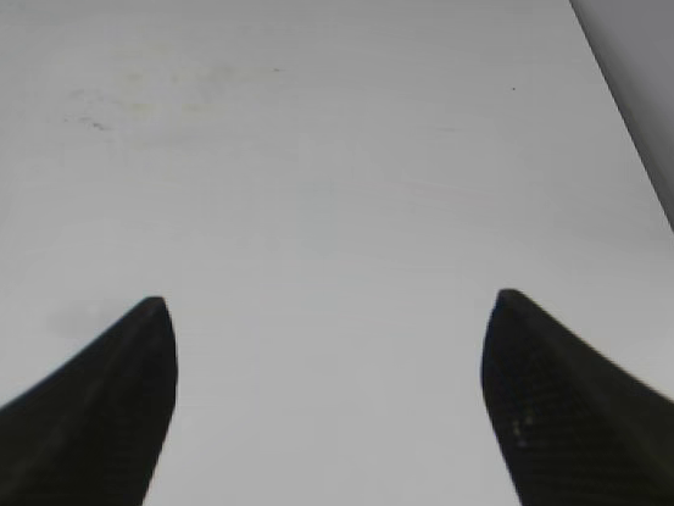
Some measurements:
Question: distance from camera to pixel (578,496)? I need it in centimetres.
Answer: 8.7 centimetres or so.

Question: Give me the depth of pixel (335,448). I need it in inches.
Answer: That's 12.2 inches.

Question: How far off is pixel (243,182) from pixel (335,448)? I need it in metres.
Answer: Close to 0.186 metres.

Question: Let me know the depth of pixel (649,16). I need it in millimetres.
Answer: Looks like 483 millimetres.

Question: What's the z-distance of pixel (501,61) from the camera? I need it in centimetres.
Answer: Pixel (501,61) sits about 50.4 centimetres away.

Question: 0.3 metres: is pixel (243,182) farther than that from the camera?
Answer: Yes

